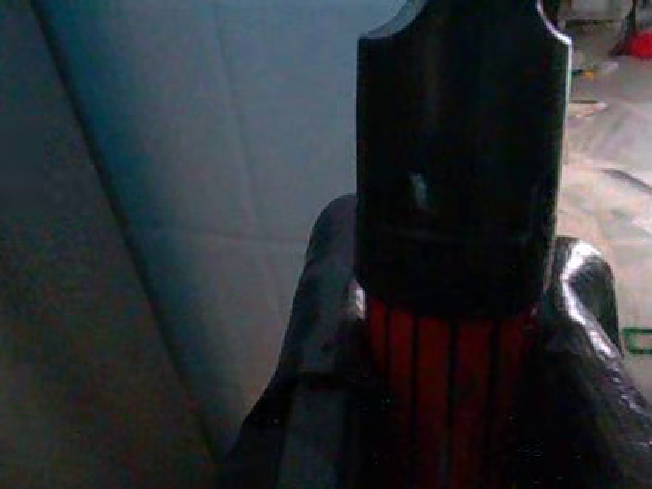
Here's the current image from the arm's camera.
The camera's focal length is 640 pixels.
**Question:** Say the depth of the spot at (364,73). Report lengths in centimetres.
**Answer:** 7 centimetres

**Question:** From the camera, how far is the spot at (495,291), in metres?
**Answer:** 0.06 metres

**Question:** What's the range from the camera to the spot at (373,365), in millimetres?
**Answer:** 73 millimetres

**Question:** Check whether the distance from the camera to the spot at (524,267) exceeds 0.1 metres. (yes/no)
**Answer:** No

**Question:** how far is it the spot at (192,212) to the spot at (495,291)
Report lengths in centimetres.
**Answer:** 62 centimetres

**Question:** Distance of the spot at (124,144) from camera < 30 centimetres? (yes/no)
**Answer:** No

